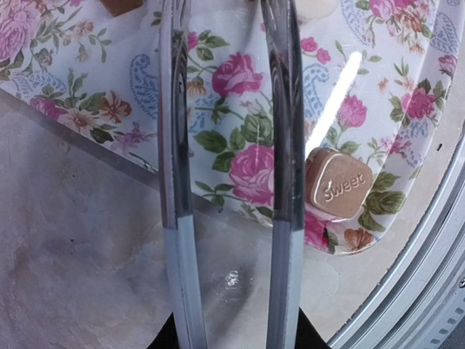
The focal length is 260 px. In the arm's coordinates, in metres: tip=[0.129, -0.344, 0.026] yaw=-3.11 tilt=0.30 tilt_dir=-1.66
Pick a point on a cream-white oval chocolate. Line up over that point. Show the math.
Cream-white oval chocolate: pixel (310, 10)
Where the gripper would land: (234, 276)
Error right in the picture ≈ 0.036 m
Error up in the picture ≈ 0.118 m
Picture right, in the arm's axes = (cos(yaw), sin(yaw)) = (cos(-3.11), sin(-3.11)) = (-1.000, -0.032)
Picture up, in the arm's axes = (-sin(yaw), cos(yaw)) = (0.032, -1.000)
Move = error right · picture right + error up · picture up = 0.036 · (-1.000, -0.032) + 0.118 · (0.032, -1.000) = (-0.032, -0.119) m
Goal = tip + move = (0.129, -0.344) + (-0.032, -0.119) = (0.097, -0.463) m
Distance to move = √((-0.032)² + (-0.119)²) = 0.123 m
Lined up before the move (within 0.02 m)? 0.123 ≥ 0.02, so no
